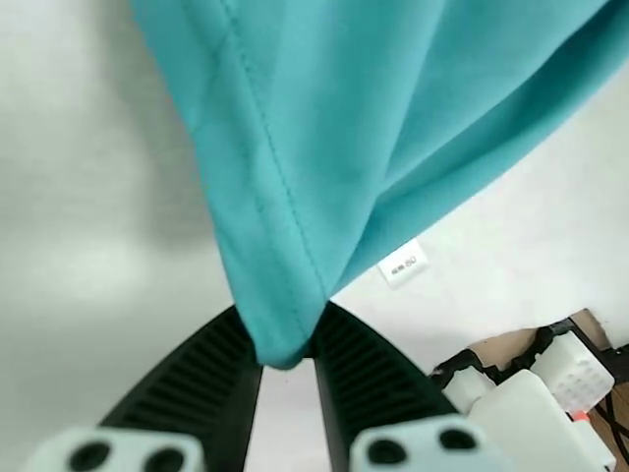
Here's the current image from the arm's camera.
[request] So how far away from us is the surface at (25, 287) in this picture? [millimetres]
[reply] 142 mm
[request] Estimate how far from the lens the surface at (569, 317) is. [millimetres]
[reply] 234 mm
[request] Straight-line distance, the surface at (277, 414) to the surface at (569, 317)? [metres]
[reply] 0.159 m
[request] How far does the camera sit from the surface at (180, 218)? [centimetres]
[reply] 14.1 cm
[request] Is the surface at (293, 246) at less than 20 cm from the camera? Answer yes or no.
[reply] yes
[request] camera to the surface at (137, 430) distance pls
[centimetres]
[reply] 7.8 cm
